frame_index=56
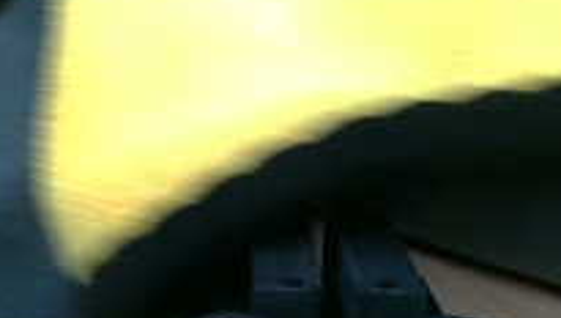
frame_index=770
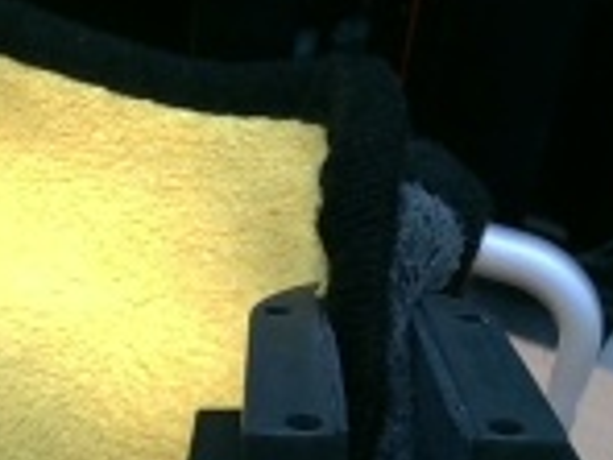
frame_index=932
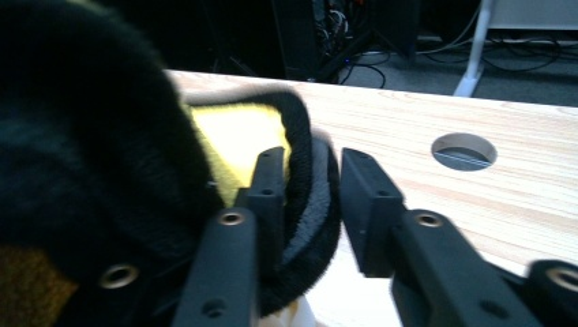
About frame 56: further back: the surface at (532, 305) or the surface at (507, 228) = the surface at (532, 305)
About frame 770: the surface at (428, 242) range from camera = 10.4 centimeters
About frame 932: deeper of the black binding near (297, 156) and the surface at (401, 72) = the surface at (401, 72)
